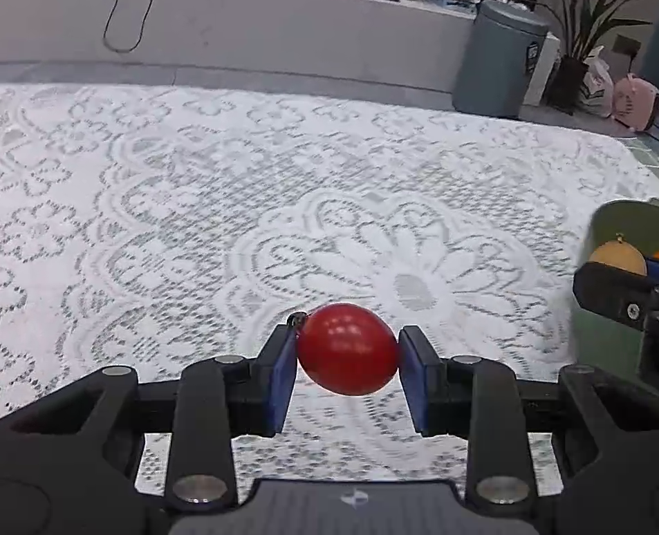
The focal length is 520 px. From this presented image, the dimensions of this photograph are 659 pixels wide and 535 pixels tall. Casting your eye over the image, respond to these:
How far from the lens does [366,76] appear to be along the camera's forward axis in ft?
5.755

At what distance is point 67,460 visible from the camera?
0.065m

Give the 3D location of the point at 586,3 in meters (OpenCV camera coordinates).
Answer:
(1.075, -1.084, 1.757)

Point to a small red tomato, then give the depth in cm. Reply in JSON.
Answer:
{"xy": [347, 348], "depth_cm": 14.5}

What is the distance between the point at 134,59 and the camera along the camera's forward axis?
1555 mm

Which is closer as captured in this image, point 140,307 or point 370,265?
point 140,307

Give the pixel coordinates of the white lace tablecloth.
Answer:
[184,211]

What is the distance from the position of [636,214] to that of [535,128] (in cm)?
33.3

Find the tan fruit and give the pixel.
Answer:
(617,258)

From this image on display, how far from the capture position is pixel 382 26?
163.7 cm

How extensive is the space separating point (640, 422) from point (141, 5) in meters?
1.749

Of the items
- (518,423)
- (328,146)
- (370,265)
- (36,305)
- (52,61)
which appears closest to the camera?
(518,423)

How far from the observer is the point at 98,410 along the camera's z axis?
0.083 m

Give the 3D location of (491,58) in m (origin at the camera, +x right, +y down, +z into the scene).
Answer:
(0.539, -0.692, 1.563)

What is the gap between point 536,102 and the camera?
191.7 cm

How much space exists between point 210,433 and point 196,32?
5.635ft

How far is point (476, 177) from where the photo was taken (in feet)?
1.660

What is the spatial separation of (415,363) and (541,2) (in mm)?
2274

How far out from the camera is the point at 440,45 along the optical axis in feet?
5.615

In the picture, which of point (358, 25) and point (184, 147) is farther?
point (358, 25)
